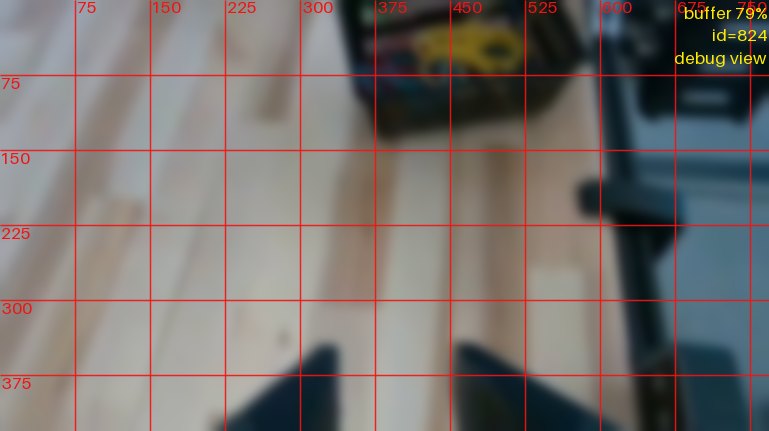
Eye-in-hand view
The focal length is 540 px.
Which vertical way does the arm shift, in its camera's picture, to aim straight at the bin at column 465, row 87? up
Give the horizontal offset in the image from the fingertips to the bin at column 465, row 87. 2.5 inches to the right
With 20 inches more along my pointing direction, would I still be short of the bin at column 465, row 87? no
